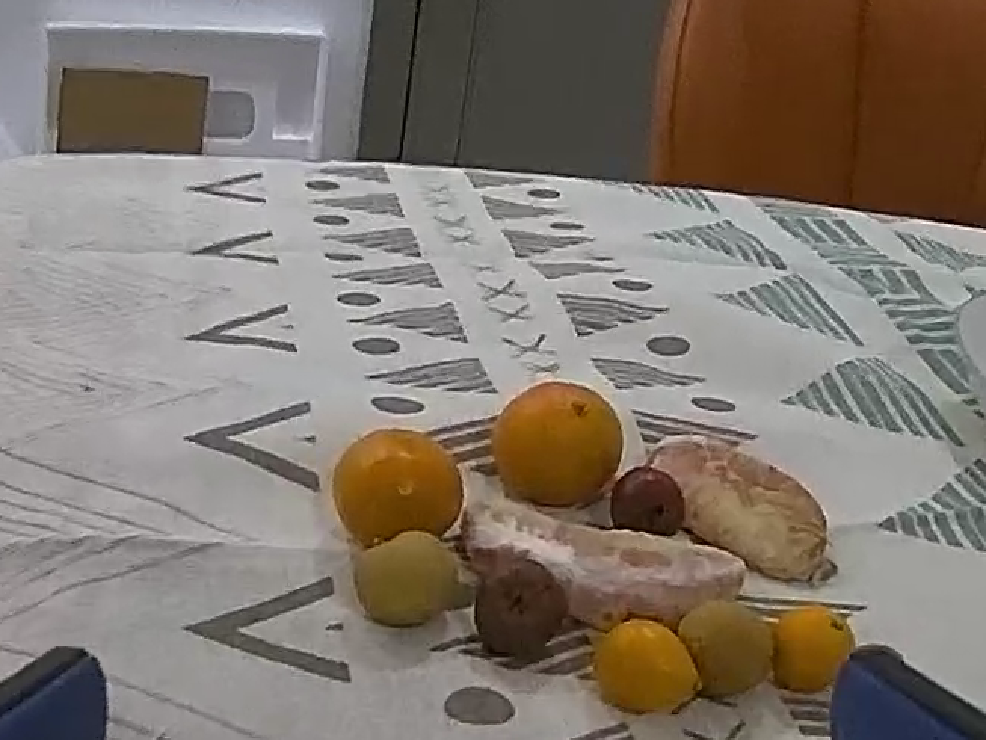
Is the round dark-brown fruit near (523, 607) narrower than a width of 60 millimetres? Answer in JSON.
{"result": true}
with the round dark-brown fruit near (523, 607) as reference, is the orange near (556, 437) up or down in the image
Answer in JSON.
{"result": "up"}
